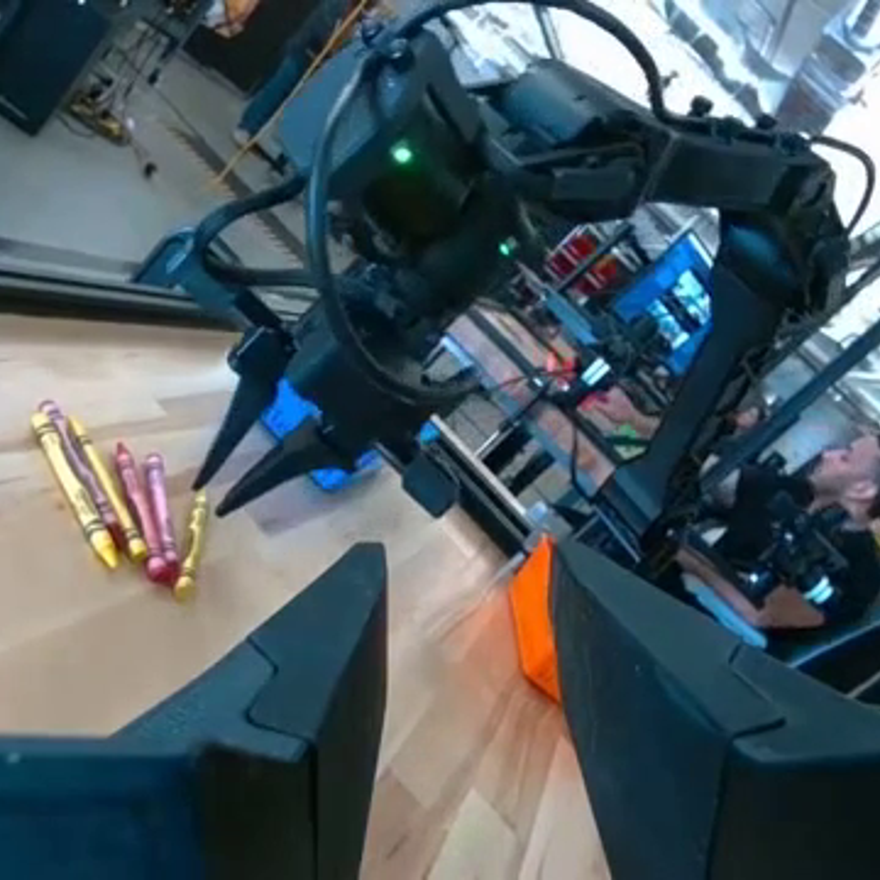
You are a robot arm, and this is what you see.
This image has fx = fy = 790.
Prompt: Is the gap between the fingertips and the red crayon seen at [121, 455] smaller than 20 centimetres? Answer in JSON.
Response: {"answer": false}

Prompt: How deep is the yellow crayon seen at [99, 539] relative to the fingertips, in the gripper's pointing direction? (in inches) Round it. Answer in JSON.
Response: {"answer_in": 9}

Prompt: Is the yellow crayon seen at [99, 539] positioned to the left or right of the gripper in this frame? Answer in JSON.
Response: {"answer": "left"}

